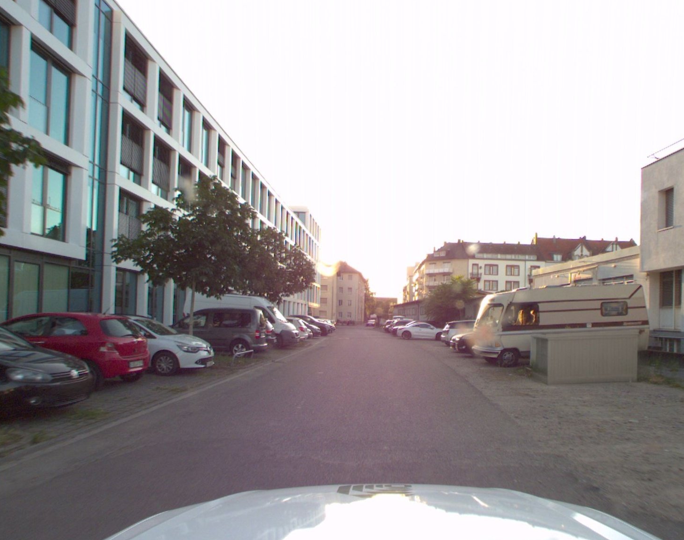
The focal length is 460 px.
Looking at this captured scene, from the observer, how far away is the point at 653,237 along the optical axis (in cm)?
1957

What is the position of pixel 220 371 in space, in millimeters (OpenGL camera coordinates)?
(-3324, -2799, -12629)

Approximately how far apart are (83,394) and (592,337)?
550 inches

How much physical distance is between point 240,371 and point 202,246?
416cm

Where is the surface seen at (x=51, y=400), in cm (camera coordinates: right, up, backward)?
(-408, -184, -655)

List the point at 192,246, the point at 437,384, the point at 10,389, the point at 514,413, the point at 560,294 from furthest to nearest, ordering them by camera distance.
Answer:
the point at 560,294 → the point at 192,246 → the point at 437,384 → the point at 514,413 → the point at 10,389

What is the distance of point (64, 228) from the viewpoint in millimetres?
17528

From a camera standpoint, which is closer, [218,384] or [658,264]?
[218,384]

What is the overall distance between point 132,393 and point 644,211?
2176 cm

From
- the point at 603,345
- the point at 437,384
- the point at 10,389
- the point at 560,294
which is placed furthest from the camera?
the point at 560,294

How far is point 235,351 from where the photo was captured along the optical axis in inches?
648

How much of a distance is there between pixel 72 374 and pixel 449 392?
6.72 meters

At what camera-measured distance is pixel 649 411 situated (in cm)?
731

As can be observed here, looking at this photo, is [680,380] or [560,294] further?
[560,294]

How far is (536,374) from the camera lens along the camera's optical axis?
1214cm

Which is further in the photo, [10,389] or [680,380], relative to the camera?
[680,380]

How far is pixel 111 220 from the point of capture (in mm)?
19971

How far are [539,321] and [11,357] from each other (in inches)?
531

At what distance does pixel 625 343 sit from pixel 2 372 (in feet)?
43.8

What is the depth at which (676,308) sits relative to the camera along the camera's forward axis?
747 inches

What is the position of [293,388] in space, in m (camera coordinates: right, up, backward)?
(-1.03, -2.58, -9.85)

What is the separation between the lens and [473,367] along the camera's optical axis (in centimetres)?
1425

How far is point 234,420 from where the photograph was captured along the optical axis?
683 cm
